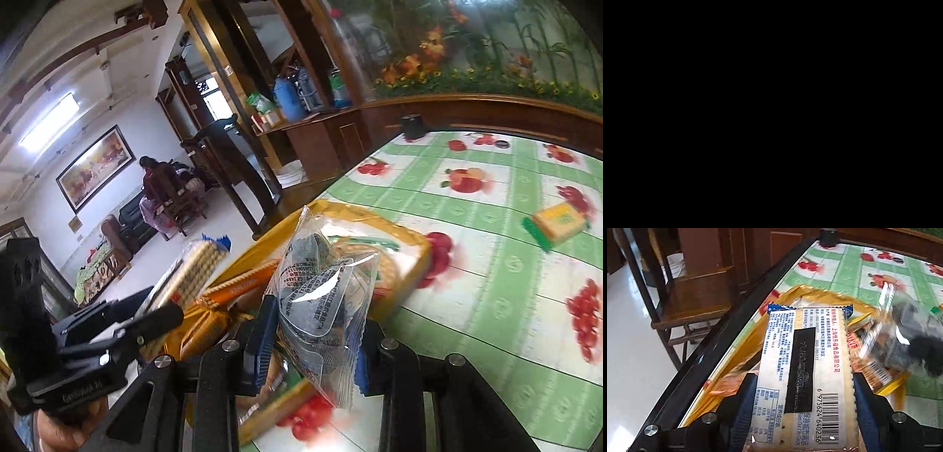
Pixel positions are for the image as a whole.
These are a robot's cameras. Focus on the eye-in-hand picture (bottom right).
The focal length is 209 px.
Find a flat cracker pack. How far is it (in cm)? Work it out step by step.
Position in the image: (807, 372)
Edges: (757, 380), (852, 384)
Size in pixels = √((852 - 757)² + (384 - 380)²) = 95 px
Real size ≈ 5.1 cm
Depth = focal length × real size / size in pixels = 209 × 5.1 / 95 = 11.2 cm
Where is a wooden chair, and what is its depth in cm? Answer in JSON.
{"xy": [679, 291], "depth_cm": 89.1}
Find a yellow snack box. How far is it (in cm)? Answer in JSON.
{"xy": [814, 299], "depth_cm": 33.8}
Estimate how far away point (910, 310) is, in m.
0.170
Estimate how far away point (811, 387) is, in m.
0.104
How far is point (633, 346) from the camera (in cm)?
118.8
